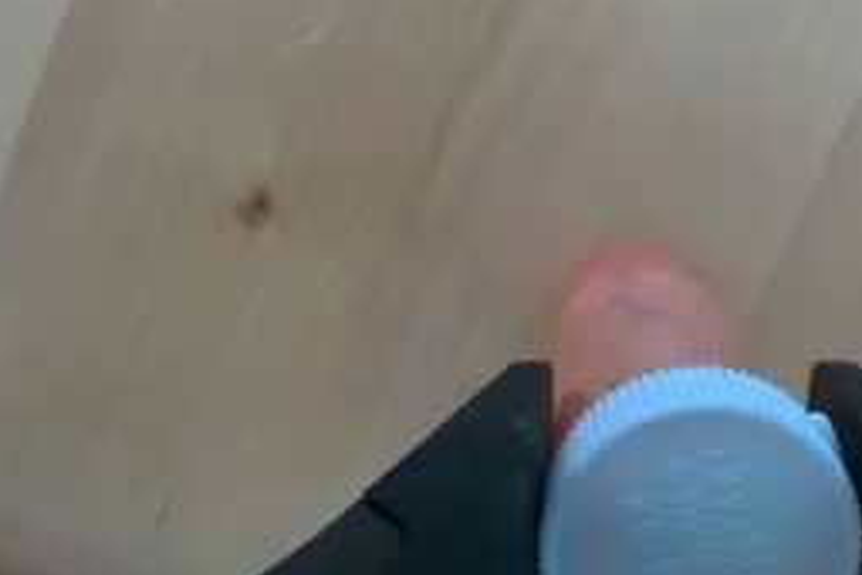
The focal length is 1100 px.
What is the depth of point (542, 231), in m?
0.128
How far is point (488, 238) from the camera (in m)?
0.127
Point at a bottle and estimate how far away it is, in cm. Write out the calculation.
Pixel: (701, 539)
Endpoints: (555, 467), (846, 482)
Size in pixels = √((846 - 555)² + (482 - 467)²) = 291 px
Physical size ≈ 2.1 cm
Distance from the camera = focal length · physical size / size in pixels = 1100 · 2.1 / 291 = 7.9 cm
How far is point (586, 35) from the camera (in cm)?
12.3
